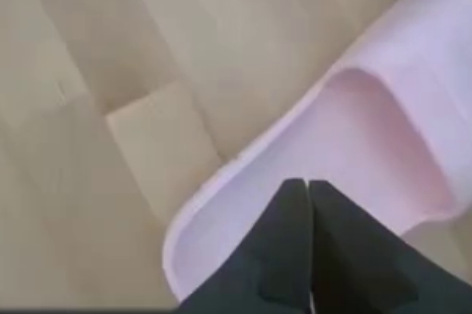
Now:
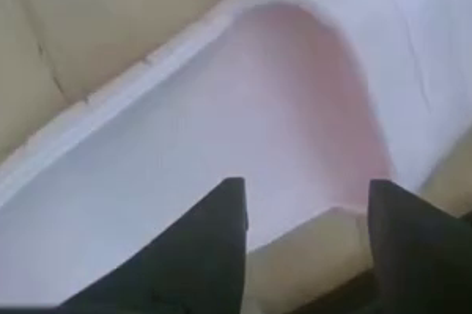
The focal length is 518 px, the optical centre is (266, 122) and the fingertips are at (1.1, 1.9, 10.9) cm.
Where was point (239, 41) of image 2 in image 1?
[330, 103]
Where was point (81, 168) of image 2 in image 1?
[233, 202]
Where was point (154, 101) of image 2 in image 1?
[277, 152]
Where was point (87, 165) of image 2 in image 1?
[237, 200]
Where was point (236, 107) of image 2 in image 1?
[333, 150]
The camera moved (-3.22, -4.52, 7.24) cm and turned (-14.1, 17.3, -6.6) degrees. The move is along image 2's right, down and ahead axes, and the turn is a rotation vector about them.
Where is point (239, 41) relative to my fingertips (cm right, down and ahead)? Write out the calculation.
Same point in image 1: (330, 103)
Lens distortion: small
Without the rotation = (330, 103) rotated by (14.1, -17.3, 6.6) degrees = (181, -31)
Disparity in y = -31 − 41 = -72 px
Pixels from centre = -31 − 122 = -153 px
Depth = (focal length × move down − pixels from centre × move ahead) ÷ disparity = (518 × (-4.52) − (-153) × 7.24) ÷ (-72) = (-2341.36 − (-1107.72)) ÷ (-72) = -1233.64 ÷ (-72) = 17.1 cm
Right of the camera = (x − centre x) × depth ÷ focal length = (239 − 266) × 17.1 ÷ 518 = -0.9 cm
Down from the camera = (y − centre y) × depth ÷ focal length = (41 − 122) × 17.1 ÷ 518 = -2.7 cm
From the fingertips = (right, down, depth) − fingertips = (-0.9, -2.7, 17.1) − (1.1, 1.9, 10.9) = (-2.0, -4.6, 6.2) cm
Between the fingers? no
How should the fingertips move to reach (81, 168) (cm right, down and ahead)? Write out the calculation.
Same point in image 1: (233, 202)
Lens distortion: small
Without the rotation = (233, 202) rotated by (14.1, -17.3, 6.6) degrees = (66, 60)
Disparity in y = 60 − 168 = -108 px
Pixels from centre = 60 − 122 = -62 px
Depth = (focal length × move down − pixels from centre × move ahead) ÷ disparity = (518 × (-4.52) − (-62) × 7.24) ÷ (-108) = (-2341.36 − (-448.88)) ÷ (-108) = -1892.48 ÷ (-108) = 17.5 cm
Right of the camera = (x − centre x) × depth ÷ focal length = (81 − 266) × 17.5 ÷ 518 = -6.2 cm
Down from the camera = (y − centre y) × depth ÷ focal length = (168 − 122) × 17.5 ÷ 518 = 1.6 cm
From the fingertips = (right, down, depth) − fingertips = (-6.2, 1.6, 17.5) − (1.1, 1.9, 10.9) = (-7.3, -0.3, 6.6) cm
Between the fingers? no
